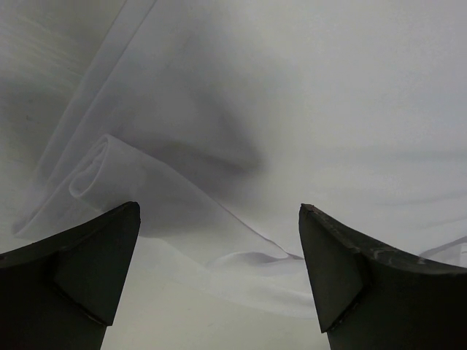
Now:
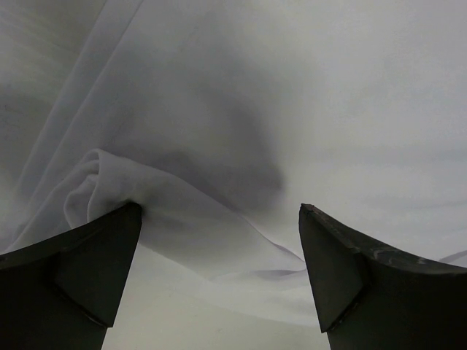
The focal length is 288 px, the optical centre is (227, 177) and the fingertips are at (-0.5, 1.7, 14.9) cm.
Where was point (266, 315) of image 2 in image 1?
[255, 305]
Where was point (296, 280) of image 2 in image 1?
[277, 268]
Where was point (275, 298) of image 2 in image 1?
[262, 287]
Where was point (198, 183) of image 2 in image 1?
[189, 174]
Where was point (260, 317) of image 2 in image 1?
[250, 308]
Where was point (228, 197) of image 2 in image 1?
[215, 189]
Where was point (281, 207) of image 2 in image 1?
[262, 199]
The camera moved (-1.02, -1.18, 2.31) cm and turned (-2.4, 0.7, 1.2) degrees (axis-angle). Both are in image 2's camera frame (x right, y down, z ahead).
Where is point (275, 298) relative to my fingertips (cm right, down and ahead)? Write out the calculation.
In image 1: (262, 287)
Lens distortion: small
Corrected for the turn = (262, 287) rotated by (2.4, -0.7, -1.2) degrees = (260, 273)
Parallax in y = 273 - 298 = -25 px
Pixels from centre = 273 - 177 = 96 px
Depth = (focal length * move down - pixels from centre * move ahead) / parallax = (288 * (-1.18) - 96 * 2.31) / (-25) = (-339.84 - 221.76) / (-25) = -561.6 / (-25) = 22.5 cm
Right of the camera = (x - centre x) * depth / focal length = (275 - 227) * 22.5 / 288 = 3.8 cm
Down from the camera = (y - centre y) * depth / focal length = (298 - 177) * 22.5 / 288 = 9.5 cm
Offset = (right, down, depth) - fingertips = (3.8, 9.5, 22.5) - (-0.5, 1.7, 14.9) = (4.3, 7.8, 7.6) cm
Between the fingers? no
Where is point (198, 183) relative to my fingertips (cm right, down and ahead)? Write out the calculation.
In image 1: (189, 174)
Lens distortion: small
Corrected for the turn = (189, 174) rotated by (2.4, -0.7, -1.2) degrees = (185, 163)
Parallax in y = 163 - 183 = -20 px
Pixels from centre = 163 - 177 = -14 px
Depth = (focal length * move down - pixels from centre * move ahead) / parallax = (288 * (-1.18) - (-14) * 2.31) / (-20) = (-339.84 - (-32.34)) / (-20) = -307.5 / (-20) = 15.4 cm
Right of the camera = (x - centre x) * depth / focal length = (198 - 227) * 15.4 / 288 = -1.6 cm
Down from the camera = (y - centre y) * depth / focal length = (183 - 177) * 15.4 / 288 = 0.3 cm
Offset = (right, down, depth) - fingertips = (-1.6, 0.3, 15.4) - (-0.5, 1.7, 14.9) = (-1.1, -1.4, 0.5) cm
Between the fingers? maybe
